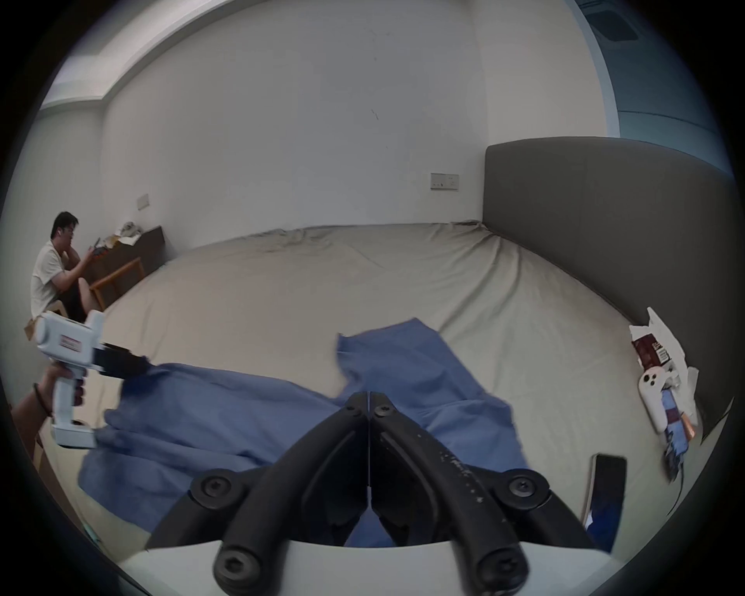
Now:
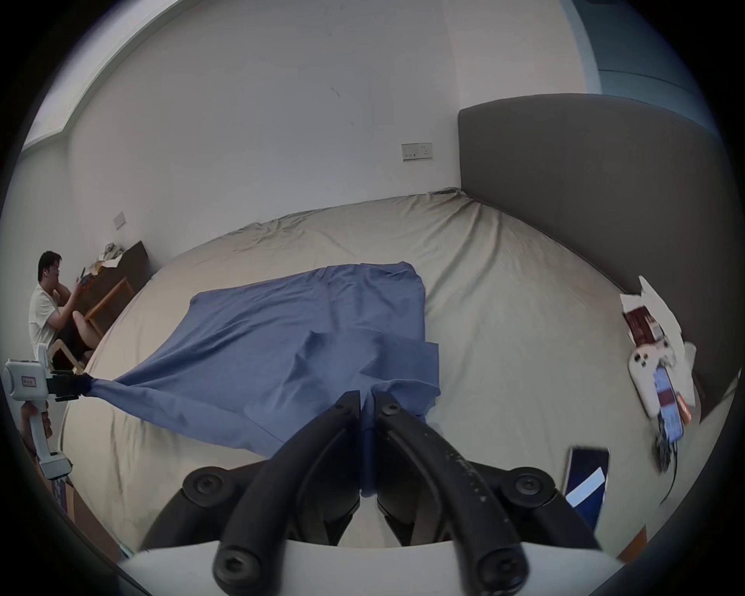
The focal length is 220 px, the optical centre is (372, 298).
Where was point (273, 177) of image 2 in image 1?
[304, 188]
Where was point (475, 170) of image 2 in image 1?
[498, 205]
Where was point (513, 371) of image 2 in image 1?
[538, 384]
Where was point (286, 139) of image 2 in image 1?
[322, 152]
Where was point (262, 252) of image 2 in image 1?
[288, 256]
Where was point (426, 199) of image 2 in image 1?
[449, 228]
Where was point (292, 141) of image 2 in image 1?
[328, 155]
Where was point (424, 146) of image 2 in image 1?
[451, 177]
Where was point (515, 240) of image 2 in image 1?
[534, 271]
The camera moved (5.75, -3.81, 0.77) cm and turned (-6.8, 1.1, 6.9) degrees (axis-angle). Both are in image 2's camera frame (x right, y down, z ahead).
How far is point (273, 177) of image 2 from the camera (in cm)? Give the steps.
Same point in image 1: (304, 188)
Lens distortion: too large to triangulate
Depth by eye ≈ 100.6 cm
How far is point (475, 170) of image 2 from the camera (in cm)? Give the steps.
Same point in image 1: (498, 205)
Lens distortion: too large to triangulate
Depth by eye ≈ 90.6 cm
